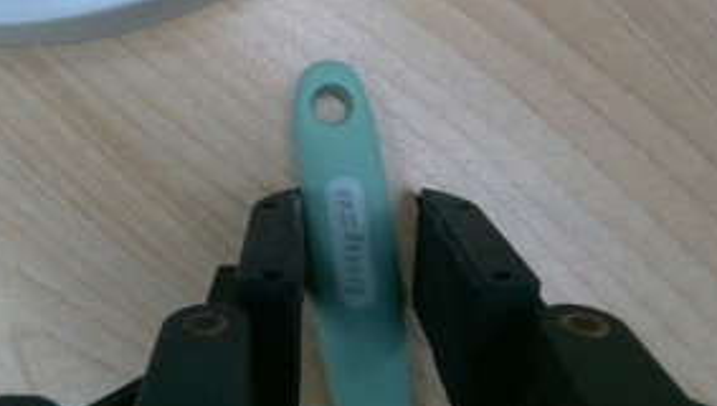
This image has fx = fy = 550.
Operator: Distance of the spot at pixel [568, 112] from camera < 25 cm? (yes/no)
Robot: Yes
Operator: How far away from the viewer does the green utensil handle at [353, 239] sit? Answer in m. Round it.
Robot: 0.09 m
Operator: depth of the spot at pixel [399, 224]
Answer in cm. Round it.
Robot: 11 cm
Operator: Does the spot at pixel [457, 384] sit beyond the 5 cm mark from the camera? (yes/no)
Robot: Yes
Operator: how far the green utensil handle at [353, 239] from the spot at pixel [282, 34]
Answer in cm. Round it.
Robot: 5 cm
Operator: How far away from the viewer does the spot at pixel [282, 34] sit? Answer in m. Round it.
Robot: 0.11 m
